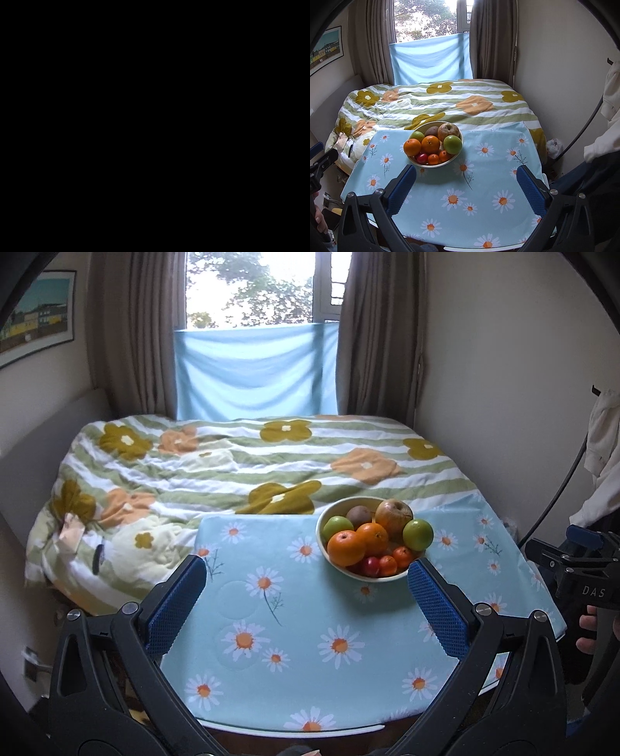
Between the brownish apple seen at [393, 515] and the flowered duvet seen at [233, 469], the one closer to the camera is the brownish apple.
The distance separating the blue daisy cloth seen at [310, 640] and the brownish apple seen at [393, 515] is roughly 9.6 in.
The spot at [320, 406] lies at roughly 65.2 in from the camera.
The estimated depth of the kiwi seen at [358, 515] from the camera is 16.9 in.
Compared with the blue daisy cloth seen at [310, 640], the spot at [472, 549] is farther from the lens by 4.7 in.
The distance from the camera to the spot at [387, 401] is 59.7 in.
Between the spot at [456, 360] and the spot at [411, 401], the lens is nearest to the spot at [456, 360].
